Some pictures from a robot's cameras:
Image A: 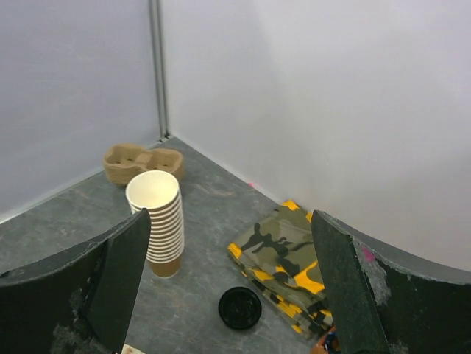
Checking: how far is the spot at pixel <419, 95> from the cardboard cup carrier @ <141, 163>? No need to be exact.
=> 66 centimetres
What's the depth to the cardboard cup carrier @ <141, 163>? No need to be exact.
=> 79 centimetres
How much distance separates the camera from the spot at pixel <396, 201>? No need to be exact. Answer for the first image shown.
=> 62 centimetres
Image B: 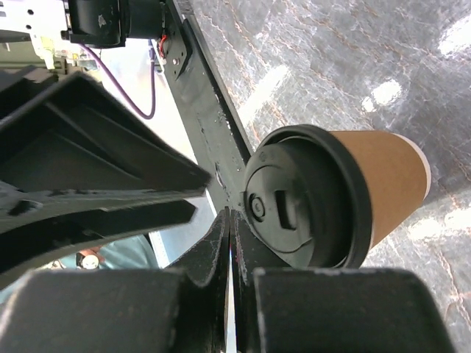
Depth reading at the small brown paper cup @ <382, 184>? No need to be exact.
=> 13 centimetres
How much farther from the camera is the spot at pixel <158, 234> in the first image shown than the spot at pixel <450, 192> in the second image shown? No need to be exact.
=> 34 centimetres
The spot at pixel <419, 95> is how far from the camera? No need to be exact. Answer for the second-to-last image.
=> 50 centimetres
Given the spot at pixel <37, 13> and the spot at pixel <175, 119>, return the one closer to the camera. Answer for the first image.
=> The spot at pixel <37, 13>
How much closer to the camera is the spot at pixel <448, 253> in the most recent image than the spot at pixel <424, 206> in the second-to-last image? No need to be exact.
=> 40 centimetres
